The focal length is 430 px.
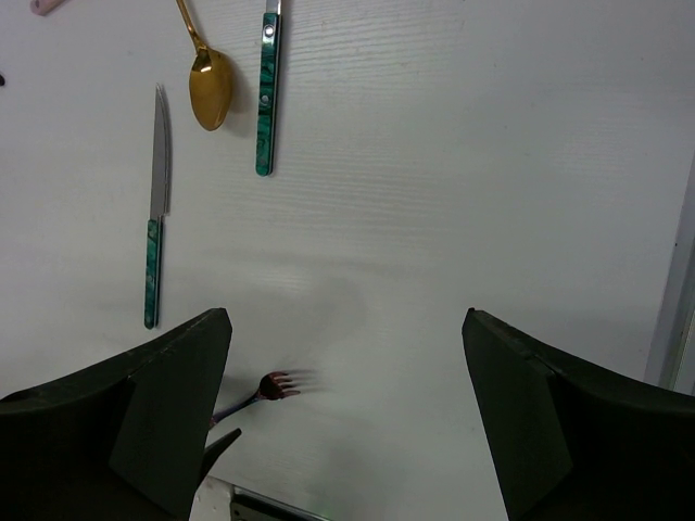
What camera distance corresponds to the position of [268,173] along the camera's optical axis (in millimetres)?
336

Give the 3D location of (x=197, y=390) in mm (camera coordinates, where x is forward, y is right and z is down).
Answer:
(118, -40, 36)

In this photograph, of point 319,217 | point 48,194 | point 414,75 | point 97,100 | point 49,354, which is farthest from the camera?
point 49,354

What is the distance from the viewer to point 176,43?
1.126 feet

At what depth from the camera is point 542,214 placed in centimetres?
27.2

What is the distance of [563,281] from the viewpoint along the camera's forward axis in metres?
0.278

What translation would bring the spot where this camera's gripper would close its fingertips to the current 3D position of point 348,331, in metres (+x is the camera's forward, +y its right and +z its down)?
(0.201, 0.003, 0.039)

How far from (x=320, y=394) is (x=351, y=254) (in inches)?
5.29

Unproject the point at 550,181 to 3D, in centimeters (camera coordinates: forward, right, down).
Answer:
(26.6, 12.9, -4.8)

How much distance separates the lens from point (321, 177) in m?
0.325

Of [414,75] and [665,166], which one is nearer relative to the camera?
[665,166]

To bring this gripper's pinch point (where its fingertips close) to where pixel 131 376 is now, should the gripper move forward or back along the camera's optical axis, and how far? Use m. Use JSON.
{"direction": "back", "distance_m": 0.063}

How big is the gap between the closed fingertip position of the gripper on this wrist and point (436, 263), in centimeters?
17.2

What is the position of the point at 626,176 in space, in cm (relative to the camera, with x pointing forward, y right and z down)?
(25.0, 16.6, -4.8)

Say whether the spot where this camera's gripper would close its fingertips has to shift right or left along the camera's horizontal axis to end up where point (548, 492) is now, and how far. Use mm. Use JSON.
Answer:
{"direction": "right", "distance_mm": 41}

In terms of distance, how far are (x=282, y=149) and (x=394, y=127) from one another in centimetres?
9.0

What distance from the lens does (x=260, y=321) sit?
0.383 meters

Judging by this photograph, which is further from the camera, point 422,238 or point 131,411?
point 422,238

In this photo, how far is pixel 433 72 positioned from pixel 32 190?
438 millimetres

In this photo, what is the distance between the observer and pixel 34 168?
448 millimetres

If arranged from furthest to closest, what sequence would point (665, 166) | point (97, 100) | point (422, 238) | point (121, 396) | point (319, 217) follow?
point (97, 100) → point (319, 217) → point (422, 238) → point (665, 166) → point (121, 396)

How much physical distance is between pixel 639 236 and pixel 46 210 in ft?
1.773

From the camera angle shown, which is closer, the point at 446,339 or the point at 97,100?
the point at 446,339

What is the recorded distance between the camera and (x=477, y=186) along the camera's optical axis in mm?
283

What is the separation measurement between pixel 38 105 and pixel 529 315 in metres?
0.489

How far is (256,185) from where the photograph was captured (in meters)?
0.348

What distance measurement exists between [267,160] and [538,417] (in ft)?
0.929
